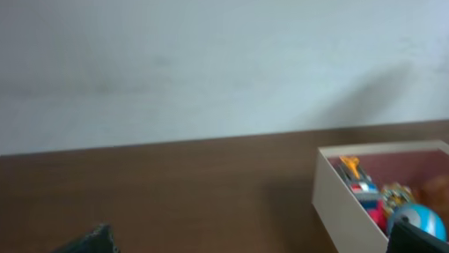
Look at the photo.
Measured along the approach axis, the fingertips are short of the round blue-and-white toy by 170mm.
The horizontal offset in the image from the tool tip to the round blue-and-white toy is 169mm right.
